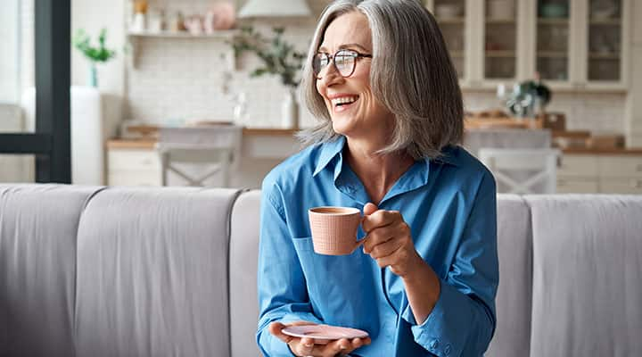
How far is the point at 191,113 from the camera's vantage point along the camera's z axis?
23.0 ft

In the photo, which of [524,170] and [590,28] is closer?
[524,170]

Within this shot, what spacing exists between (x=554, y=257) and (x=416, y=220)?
1.70 ft

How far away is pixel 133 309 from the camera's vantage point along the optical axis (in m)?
1.80

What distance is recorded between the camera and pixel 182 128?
451 centimetres

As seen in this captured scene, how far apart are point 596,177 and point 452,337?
499 centimetres

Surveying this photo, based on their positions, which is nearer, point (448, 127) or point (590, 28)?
point (448, 127)

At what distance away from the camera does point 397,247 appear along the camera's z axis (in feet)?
3.53

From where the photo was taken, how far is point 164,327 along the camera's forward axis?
1.78 m

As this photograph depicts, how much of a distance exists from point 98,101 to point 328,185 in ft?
17.5

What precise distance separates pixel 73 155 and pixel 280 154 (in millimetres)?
2372

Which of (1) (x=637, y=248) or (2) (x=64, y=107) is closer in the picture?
(1) (x=637, y=248)

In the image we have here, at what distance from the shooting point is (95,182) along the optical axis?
6.29m

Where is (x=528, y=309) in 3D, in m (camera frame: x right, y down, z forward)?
(0.44, 0.28, 1.69)

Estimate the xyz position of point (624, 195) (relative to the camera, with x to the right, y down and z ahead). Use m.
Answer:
(0.70, 0.04, 1.83)

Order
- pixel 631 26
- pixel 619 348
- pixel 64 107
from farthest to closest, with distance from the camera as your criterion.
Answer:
pixel 631 26 > pixel 64 107 > pixel 619 348

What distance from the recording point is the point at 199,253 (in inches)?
69.9

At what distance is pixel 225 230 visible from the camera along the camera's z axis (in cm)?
179

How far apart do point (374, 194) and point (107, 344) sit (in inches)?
32.3

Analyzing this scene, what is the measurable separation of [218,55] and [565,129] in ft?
10.0

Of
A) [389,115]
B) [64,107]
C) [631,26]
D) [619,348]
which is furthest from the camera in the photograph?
[631,26]

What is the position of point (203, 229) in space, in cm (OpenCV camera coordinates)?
(-26, 12, 179)

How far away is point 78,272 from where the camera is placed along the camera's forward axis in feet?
6.04
